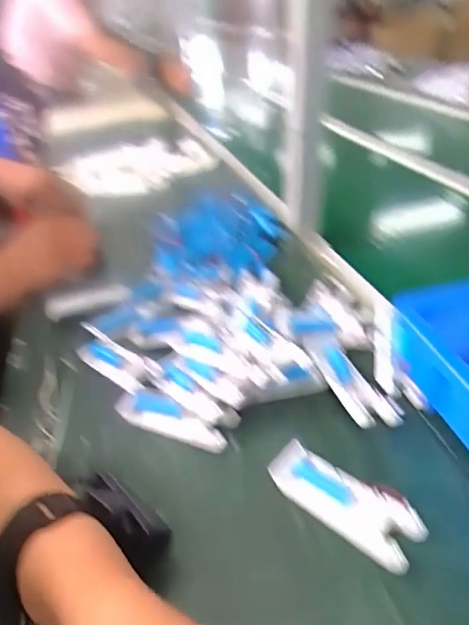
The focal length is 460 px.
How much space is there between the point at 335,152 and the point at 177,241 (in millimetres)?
807

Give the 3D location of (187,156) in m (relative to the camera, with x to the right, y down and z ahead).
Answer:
(-0.110, -0.365, 1.071)

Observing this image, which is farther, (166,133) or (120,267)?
(166,133)

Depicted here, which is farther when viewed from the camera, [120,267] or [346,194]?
[346,194]

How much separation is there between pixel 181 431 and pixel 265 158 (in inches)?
46.59

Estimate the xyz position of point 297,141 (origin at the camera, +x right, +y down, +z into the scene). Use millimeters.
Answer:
(182, -494, 1340)

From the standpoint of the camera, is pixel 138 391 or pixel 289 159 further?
pixel 289 159

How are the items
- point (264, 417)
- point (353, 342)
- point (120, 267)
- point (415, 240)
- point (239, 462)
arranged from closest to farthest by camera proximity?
point (239, 462) → point (264, 417) → point (353, 342) → point (120, 267) → point (415, 240)

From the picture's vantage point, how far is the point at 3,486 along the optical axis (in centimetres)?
28.7

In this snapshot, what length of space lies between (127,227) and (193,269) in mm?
178

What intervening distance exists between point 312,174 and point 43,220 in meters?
0.953

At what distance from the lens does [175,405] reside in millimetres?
430

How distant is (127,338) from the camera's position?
1.695 feet

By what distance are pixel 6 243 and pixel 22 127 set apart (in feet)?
4.067

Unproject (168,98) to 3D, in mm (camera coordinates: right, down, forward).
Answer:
(-220, -716, 1538)

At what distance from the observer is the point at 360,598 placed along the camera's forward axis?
0.290 metres

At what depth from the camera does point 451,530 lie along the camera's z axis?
1.057 ft

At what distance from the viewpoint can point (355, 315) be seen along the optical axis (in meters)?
0.509

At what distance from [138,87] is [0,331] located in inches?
51.31

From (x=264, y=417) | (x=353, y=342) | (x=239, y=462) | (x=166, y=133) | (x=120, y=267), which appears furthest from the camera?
(x=166, y=133)

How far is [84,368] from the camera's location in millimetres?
490

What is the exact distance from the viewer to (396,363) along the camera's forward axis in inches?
17.06

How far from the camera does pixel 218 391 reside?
0.411 meters
